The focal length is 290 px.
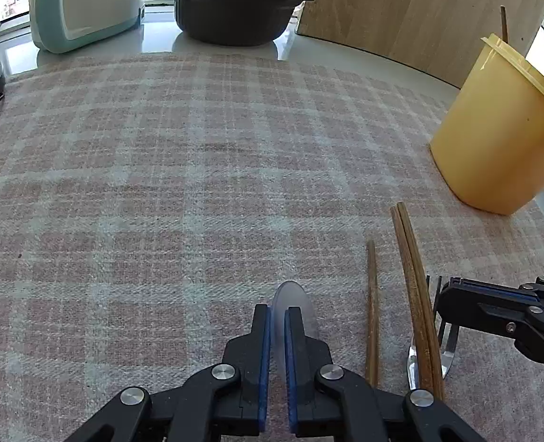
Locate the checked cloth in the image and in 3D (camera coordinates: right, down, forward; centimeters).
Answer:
(179,169), at (-5.7, -3.3, 17.5)

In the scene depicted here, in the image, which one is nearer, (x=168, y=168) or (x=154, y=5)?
(x=168, y=168)

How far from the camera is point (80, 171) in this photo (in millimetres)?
157

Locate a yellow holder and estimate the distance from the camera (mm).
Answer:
(511,131), 161 mm

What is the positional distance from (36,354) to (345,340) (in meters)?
0.156

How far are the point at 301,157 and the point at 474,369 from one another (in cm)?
19.1

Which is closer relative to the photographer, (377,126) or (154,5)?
(377,126)

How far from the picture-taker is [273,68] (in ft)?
0.936

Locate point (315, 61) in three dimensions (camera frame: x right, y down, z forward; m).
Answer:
(0.054, -0.205, 0.332)

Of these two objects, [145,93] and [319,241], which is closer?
[319,241]

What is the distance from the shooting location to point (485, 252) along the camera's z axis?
202mm

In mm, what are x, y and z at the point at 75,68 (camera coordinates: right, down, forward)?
(-209, -167, 228)

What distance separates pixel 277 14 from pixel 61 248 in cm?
32.5

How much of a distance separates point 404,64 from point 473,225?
1.250ft

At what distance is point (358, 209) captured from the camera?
0.617ft

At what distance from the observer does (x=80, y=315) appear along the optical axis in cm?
11.2

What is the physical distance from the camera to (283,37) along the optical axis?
1.215 ft

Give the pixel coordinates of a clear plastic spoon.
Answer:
(294, 298)

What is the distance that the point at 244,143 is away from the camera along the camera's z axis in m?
0.201

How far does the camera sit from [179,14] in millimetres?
278
